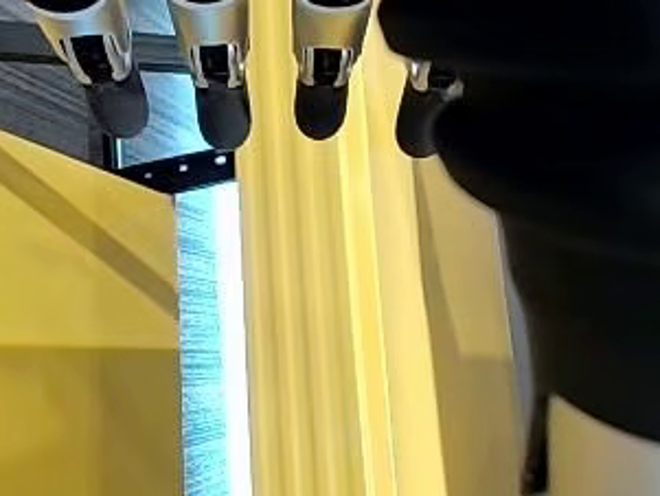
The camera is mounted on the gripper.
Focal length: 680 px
How far does the camera sit from pixel (207,64)?
[A] 6.2 centimetres
[B] 9.7 centimetres
[C] 15.2 centimetres
[D] 4.0 centimetres
=> [C]
Can you measure pixel (108,297) to pixel (351,264)?
[A] 72.6 centimetres
[B] 43.6 centimetres
=> [B]
Checking: how far is pixel (108,297) from my camera right now?
[A] 115.9 centimetres
[B] 164.8 centimetres
[C] 57.4 centimetres
[D] 81.6 centimetres
=> [C]
I'm wondering how far pixel (77,488) is from pixel (86,328).
[A] 123.1 centimetres
[B] 57.5 centimetres
[C] 12.5 centimetres
[D] 26.8 centimetres
=> [C]
Depth-wise, pixel (564,376) or pixel (365,308): which comes first?
[A] pixel (365,308)
[B] pixel (564,376)
=> [B]
Does pixel (351,264) appear closer to the camera than pixel (86,328) in this picture?
[A] Yes
[B] No
=> [A]
